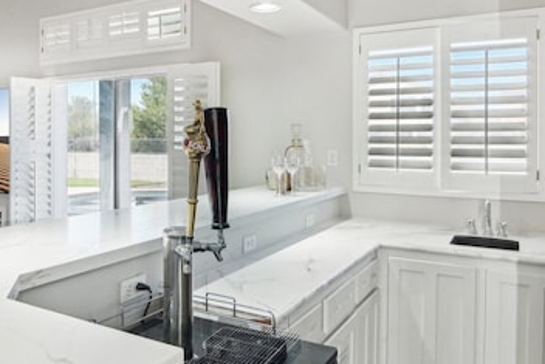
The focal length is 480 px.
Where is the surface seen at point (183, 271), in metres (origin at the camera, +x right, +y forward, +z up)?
(-0.25, 1.36, -0.24)

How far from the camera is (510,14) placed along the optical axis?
2871 millimetres

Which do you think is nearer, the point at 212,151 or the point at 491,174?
the point at 212,151

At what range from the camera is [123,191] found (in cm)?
483

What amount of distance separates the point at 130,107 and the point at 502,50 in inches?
133

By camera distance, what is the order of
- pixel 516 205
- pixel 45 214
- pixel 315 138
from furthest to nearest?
pixel 45 214 → pixel 315 138 → pixel 516 205

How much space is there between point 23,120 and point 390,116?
3473 mm

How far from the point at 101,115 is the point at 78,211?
3.28 ft

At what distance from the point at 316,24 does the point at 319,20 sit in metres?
0.08

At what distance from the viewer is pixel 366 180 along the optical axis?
3.38m

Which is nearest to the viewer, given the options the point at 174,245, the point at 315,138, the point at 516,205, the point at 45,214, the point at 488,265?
the point at 174,245

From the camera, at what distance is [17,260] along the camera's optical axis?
4.80 ft

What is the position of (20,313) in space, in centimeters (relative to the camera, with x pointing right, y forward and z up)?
(-55, 106, -28)

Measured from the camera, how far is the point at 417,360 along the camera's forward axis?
2705mm

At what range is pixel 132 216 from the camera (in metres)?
2.28

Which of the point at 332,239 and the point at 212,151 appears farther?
the point at 332,239

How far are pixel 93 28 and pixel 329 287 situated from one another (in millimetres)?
3494

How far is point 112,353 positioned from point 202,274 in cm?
121

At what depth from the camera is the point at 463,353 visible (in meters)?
2.62

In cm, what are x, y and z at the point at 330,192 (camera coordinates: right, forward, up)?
(38, 328, -6)

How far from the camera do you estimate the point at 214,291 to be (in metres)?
1.88

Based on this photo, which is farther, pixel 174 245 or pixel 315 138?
pixel 315 138

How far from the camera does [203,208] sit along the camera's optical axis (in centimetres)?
260
